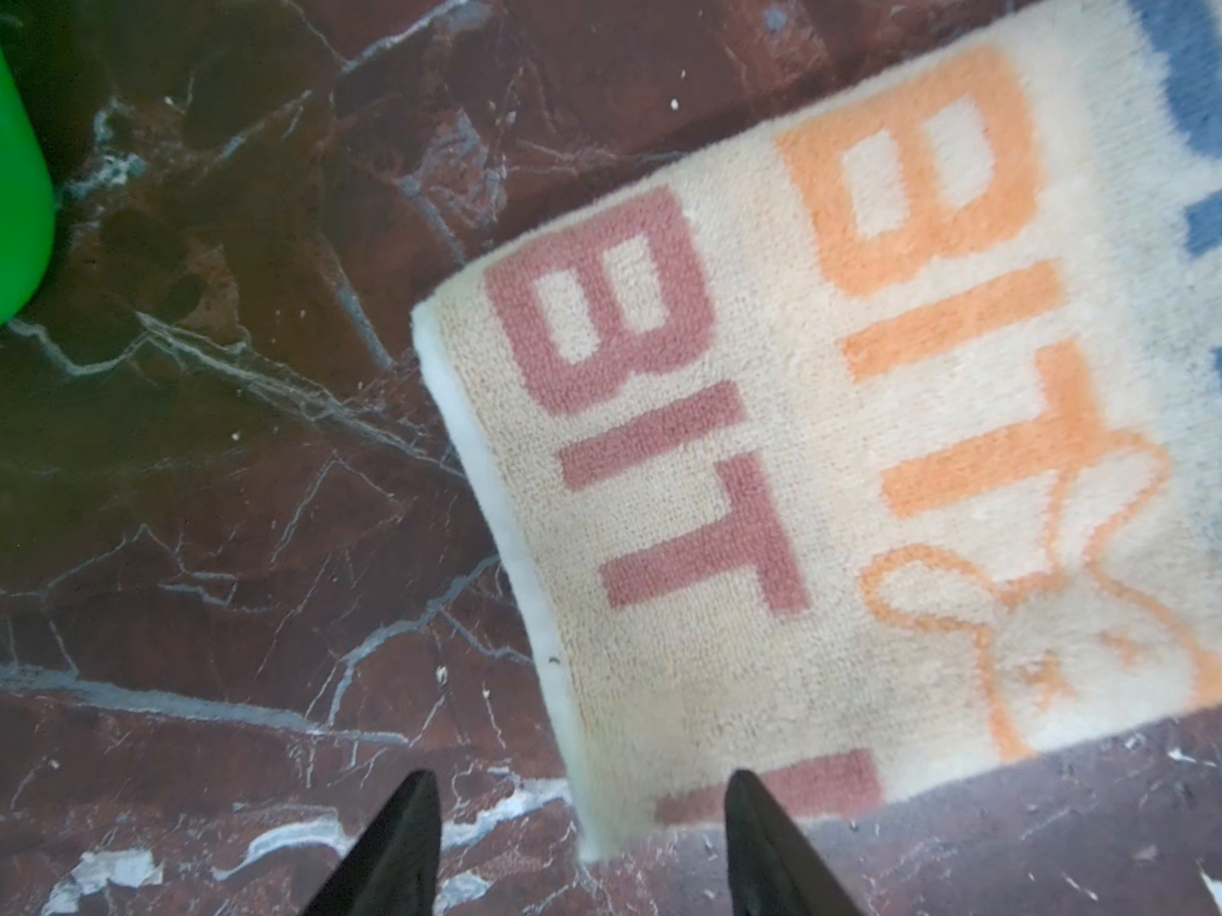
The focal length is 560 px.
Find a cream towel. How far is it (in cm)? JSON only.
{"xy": [913, 412], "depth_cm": 11.9}
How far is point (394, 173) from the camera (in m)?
0.142
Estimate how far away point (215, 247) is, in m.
0.151
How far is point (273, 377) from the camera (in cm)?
15.2
